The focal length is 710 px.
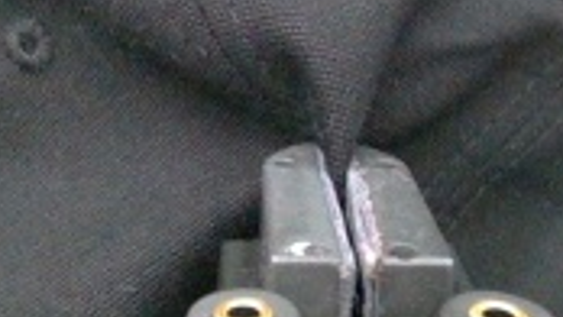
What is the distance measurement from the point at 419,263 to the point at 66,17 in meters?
0.062

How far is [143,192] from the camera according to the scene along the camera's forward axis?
0.110 m

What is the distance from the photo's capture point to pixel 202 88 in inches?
4.15

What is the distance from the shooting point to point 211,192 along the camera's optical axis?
4.25 inches

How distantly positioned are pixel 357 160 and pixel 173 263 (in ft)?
0.106

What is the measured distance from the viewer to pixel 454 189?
0.126 meters

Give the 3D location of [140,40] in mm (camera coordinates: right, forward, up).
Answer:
(-20, 101, 17)

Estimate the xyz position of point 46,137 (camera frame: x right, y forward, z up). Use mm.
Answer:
(-38, 112, 3)

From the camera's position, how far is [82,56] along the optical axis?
10.6cm

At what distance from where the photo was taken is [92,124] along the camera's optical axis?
110mm

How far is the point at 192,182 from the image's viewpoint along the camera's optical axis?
0.109 meters

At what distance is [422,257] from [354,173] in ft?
0.072

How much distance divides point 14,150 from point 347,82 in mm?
56

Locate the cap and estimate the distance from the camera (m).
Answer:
(189, 85), 0.106 m

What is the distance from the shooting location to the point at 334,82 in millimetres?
96
